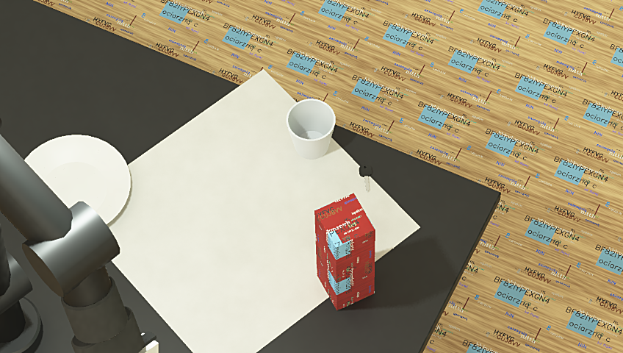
In this picture, how far from the camera is the key at (365,174) (metres)? Answer: approx. 3.19 m
Now determine: the point at (249,67) or the cup at (311,127), which is farther from the camera? Answer: the point at (249,67)
Estimate depth: the box at (345,251). In metres, please. Answer: approx. 2.91 m
camera to the point at (303,28) distance pls
In metres, please. Answer: approx. 4.13 m
